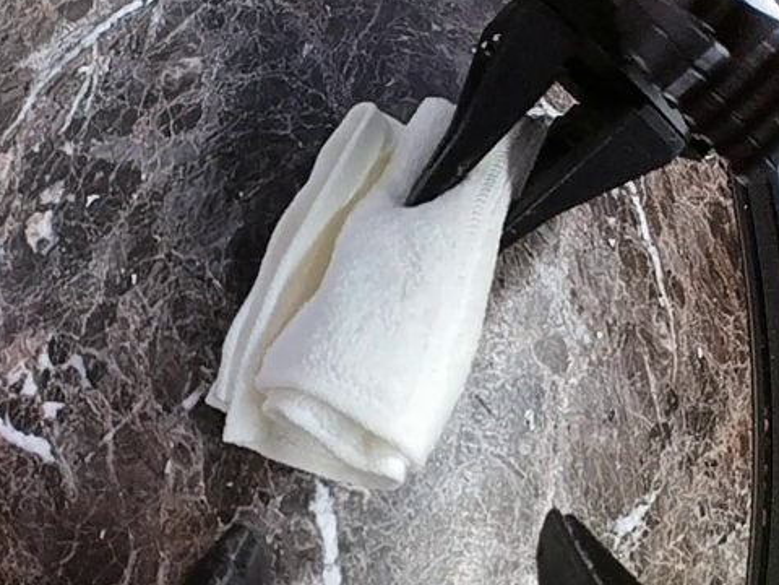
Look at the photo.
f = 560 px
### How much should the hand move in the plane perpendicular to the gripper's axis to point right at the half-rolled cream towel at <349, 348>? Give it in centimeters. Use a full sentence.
The planar move that aligns the end effector with the half-rolled cream towel at <349, 348> is 1.3 cm left and 0.8 cm up.

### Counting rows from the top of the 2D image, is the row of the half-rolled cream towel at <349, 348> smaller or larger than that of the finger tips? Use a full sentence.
The row number is smaller for the half-rolled cream towel at <349, 348>.

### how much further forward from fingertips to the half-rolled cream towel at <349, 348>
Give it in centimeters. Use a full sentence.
The approach-axis offset between the TCP and the half-rolled cream towel at <349, 348> is 5.5 cm.

